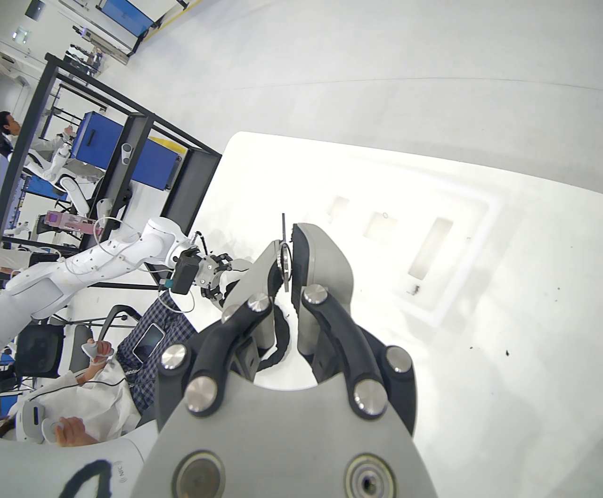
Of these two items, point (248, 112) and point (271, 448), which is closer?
point (271, 448)

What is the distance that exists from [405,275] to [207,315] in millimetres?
530

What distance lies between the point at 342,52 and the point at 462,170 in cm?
140.1

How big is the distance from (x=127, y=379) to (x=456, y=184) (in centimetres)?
117.1

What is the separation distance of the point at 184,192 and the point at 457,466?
143.8 centimetres

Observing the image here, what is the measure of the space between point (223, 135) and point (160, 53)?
2.945 meters

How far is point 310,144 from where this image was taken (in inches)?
20.73

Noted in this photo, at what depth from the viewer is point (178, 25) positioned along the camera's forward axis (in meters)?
3.210

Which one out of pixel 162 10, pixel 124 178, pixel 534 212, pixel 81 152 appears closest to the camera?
pixel 534 212

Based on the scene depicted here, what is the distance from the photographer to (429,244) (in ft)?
1.102

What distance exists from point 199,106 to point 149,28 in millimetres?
3320

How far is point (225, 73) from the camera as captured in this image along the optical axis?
6.689ft

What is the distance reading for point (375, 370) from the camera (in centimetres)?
6.1

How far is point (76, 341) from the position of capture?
1.788 m

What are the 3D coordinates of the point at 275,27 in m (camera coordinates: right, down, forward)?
(-0.148, -1.740, 1.757)

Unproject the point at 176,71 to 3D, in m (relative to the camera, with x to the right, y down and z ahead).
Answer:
(-1.481, -2.119, 2.727)

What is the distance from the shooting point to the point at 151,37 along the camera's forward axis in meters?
3.694

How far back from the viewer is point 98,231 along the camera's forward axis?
1.020 meters

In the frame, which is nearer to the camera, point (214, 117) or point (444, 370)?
point (444, 370)

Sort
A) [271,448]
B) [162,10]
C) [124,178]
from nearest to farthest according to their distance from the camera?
[271,448] → [124,178] → [162,10]

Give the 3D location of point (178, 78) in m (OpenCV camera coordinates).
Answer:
(-1.408, -1.947, 2.635)

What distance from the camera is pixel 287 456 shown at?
0.047 meters

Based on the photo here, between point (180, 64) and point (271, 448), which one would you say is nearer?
point (271, 448)
